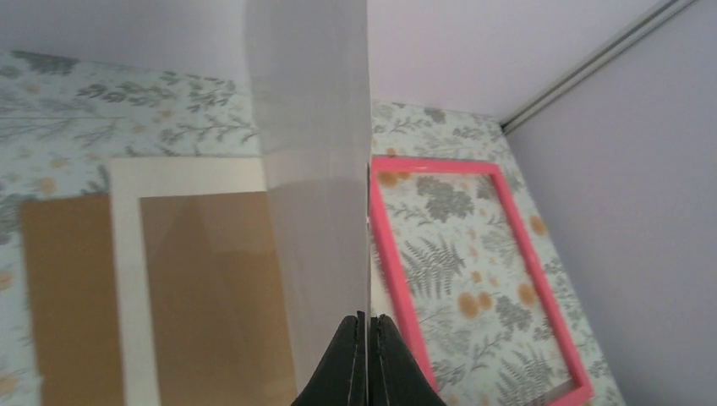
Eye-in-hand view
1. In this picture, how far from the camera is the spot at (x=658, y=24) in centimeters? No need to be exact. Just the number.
62
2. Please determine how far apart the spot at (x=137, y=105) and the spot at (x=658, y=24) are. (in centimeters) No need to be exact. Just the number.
83
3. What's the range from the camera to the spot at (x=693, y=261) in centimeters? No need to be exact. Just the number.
59
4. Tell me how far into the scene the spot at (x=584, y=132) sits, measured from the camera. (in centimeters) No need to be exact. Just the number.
73
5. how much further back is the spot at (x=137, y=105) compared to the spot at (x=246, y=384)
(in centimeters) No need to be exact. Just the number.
7
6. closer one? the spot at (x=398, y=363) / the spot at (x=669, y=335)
spot at (x=398, y=363)
